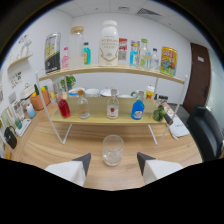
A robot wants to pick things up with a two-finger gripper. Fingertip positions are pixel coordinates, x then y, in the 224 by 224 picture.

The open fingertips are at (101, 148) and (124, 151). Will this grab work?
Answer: Yes

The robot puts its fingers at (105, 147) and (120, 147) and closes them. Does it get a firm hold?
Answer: No

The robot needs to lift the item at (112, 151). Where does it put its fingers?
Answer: [[100, 146], [125, 148]]

